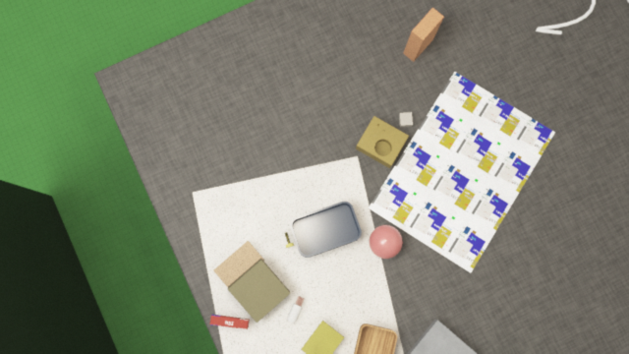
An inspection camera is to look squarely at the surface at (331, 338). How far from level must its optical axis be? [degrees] 90 degrees
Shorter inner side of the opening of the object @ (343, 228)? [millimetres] 64 mm
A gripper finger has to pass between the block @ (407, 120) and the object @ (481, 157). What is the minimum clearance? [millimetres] 13 mm
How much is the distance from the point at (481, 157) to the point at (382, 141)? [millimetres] 179 mm
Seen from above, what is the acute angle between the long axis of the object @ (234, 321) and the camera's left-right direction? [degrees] 7 degrees
